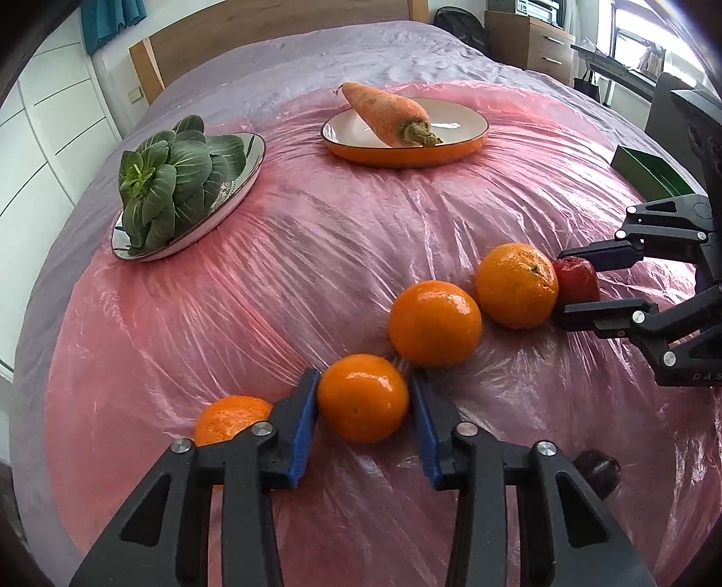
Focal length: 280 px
Question: I need to know which is nearer the camera, the surface at x=528, y=292 or the surface at x=443, y=514.
Answer: The surface at x=443, y=514

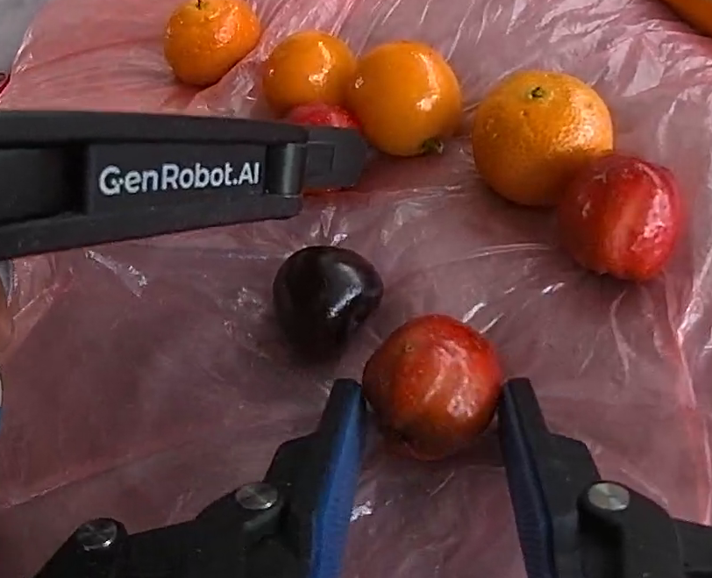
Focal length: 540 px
Question: I need to know which is nearer the camera, the surface at x=354, y=470 or the surface at x=163, y=451.
Answer: The surface at x=354, y=470

